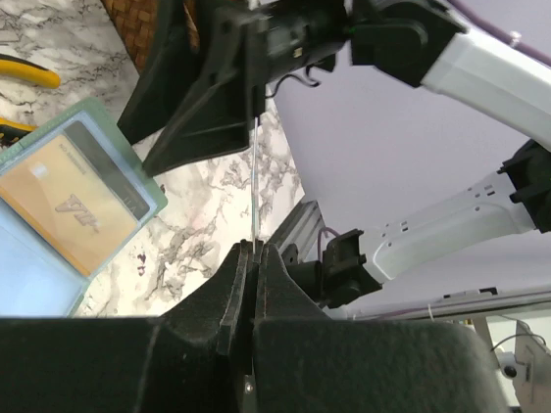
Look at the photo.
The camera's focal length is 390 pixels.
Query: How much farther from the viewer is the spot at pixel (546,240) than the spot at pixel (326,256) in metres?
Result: From the camera, the spot at pixel (546,240) is more distant than the spot at pixel (326,256) by 0.194 metres.
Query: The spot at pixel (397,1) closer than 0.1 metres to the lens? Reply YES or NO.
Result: NO.
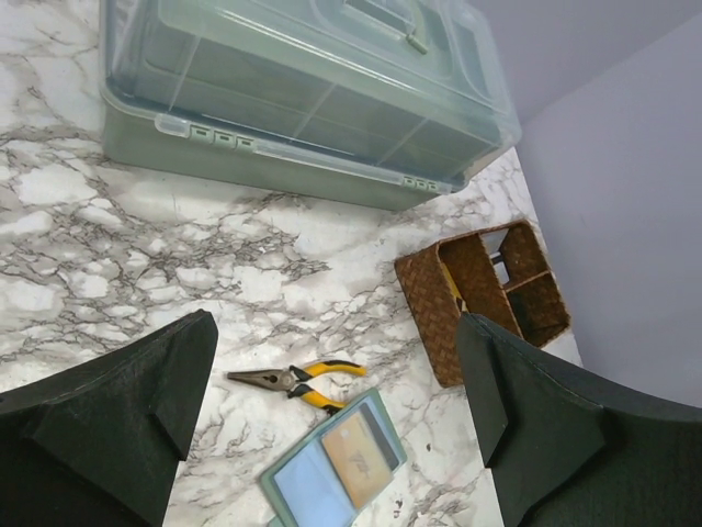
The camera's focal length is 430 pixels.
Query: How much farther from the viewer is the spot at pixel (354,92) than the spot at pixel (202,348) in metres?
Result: From the camera, the spot at pixel (354,92) is more distant than the spot at pixel (202,348) by 0.229 metres.
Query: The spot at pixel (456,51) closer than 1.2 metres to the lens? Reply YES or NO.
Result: YES.
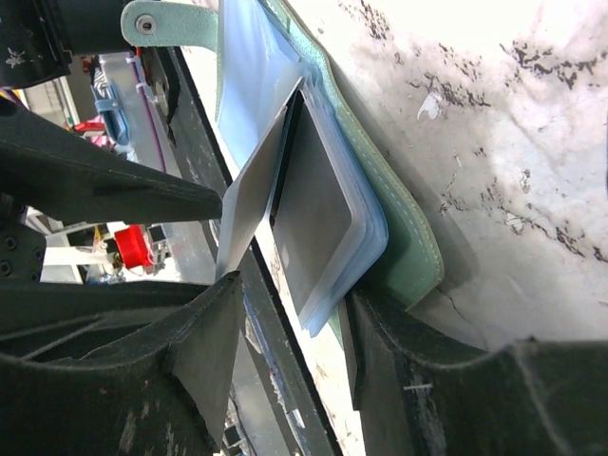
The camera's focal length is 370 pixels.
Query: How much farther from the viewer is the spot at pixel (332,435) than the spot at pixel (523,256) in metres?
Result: From the camera, the spot at pixel (332,435) is more distant than the spot at pixel (523,256) by 0.175 metres.
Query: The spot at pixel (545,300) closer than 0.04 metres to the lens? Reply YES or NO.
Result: NO.
